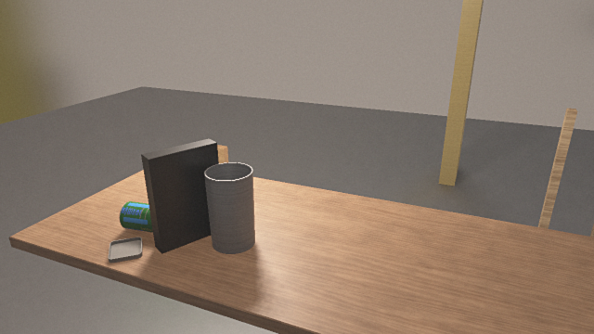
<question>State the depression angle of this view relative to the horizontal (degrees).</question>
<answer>about 22°</answer>
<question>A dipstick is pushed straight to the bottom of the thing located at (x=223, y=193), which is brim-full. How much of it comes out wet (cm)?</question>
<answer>about 17 cm</answer>
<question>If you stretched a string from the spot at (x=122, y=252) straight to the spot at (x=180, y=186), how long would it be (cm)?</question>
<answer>about 20 cm</answer>
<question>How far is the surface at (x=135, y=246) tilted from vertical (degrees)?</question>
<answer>about 89°</answer>
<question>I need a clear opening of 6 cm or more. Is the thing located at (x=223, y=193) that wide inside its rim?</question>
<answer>yes</answer>
